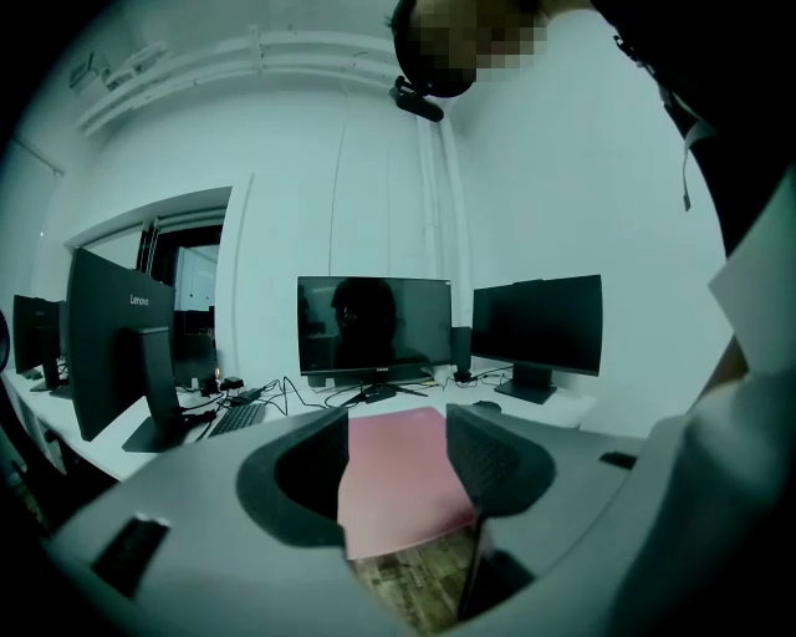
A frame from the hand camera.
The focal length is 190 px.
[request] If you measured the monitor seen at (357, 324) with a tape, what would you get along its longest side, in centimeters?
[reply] 61.5 cm
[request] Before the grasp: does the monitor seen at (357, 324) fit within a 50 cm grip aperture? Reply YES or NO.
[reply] YES
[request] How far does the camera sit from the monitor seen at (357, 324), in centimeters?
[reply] 69.5 cm
